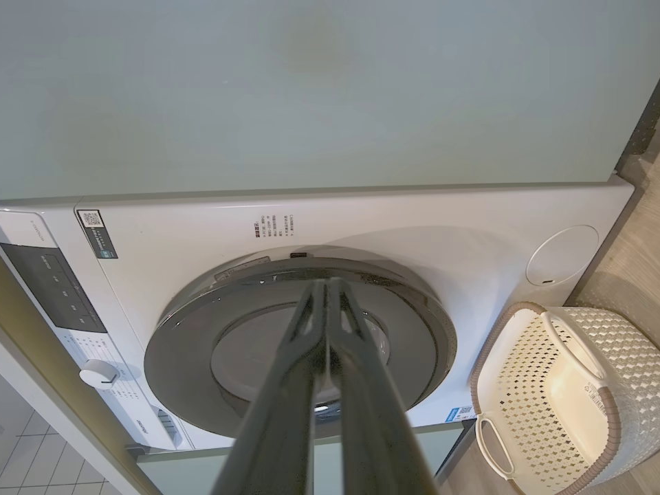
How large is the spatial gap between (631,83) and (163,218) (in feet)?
1.686

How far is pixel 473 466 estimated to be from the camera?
0.943 metres

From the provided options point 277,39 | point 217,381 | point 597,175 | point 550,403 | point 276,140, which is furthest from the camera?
point 550,403

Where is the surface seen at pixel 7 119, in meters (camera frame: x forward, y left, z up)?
(0.277, 0.281, 0.111)

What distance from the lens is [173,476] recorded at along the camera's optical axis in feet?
2.448

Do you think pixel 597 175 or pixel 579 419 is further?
pixel 579 419

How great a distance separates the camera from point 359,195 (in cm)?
37.4

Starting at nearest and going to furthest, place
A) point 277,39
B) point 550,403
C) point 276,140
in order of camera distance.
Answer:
point 277,39 < point 276,140 < point 550,403

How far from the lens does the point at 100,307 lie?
0.419 metres

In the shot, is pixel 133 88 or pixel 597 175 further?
pixel 597 175

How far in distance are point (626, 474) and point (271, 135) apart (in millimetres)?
665

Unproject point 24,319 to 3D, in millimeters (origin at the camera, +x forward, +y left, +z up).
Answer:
(435, 413, -97)

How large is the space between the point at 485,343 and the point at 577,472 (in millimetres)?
239

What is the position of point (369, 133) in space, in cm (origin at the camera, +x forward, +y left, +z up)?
(33.1, -3.9, 11.3)

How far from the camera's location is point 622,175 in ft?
1.401

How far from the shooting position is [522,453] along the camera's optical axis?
0.542 metres

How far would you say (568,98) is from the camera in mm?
334

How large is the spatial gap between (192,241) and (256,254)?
2.86 inches

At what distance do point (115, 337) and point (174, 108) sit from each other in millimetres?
338

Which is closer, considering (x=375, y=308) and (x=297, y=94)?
(x=297, y=94)

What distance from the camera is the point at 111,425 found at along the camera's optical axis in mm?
624

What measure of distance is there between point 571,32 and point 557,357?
51.0 centimetres

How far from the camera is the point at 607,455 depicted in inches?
13.50
